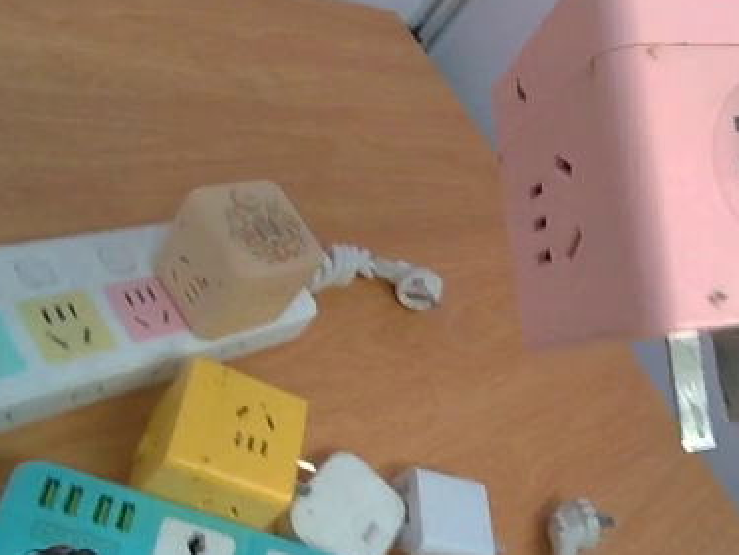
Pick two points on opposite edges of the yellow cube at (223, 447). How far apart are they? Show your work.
Physical span ≈ 6.2 cm
Opposite edges: (203, 509), (247, 377)
Apparent span = √((247 - 203)² + (509 - 377)²) = 139 px
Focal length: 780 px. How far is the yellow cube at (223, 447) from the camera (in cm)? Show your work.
Depth = focal length × physical span / apparent span = 780 × 6.2 / 139 = 34.8 cm
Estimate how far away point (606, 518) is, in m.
0.511
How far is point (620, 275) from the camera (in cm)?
12.0
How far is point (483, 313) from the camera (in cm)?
61.6
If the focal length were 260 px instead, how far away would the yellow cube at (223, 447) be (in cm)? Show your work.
Depth = focal length × physical span / apparent span = 260 × 6.2 / 139 = 11.6 cm
